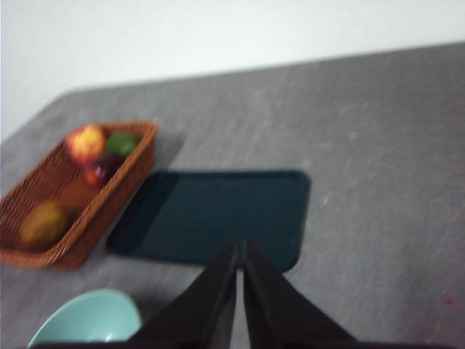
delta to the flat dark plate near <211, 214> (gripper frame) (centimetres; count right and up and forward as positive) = -3.7, -14.4, 29.7
